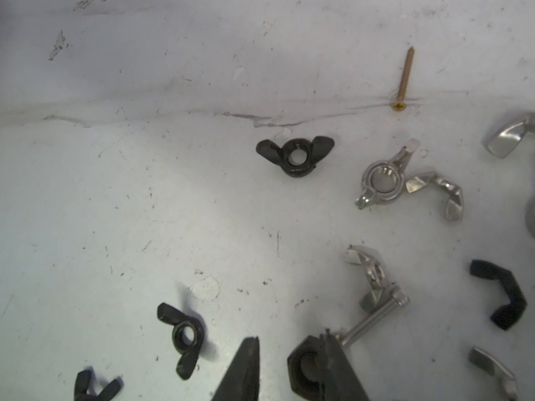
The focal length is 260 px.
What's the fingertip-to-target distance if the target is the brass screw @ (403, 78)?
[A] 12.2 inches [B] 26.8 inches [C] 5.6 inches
C
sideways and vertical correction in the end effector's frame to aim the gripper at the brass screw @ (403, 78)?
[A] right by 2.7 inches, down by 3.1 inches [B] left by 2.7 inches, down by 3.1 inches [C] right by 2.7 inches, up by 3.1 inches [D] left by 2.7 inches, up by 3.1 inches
C
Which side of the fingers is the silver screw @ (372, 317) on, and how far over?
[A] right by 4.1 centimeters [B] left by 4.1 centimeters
A
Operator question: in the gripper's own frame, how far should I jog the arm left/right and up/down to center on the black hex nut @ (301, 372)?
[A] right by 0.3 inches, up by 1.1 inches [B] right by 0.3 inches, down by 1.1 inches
B
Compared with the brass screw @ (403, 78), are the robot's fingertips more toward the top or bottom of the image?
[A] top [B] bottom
B
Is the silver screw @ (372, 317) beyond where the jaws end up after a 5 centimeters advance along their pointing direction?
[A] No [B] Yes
A
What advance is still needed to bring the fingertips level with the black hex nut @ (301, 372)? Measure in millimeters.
10 millimeters
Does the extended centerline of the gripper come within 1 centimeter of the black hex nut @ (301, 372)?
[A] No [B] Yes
A
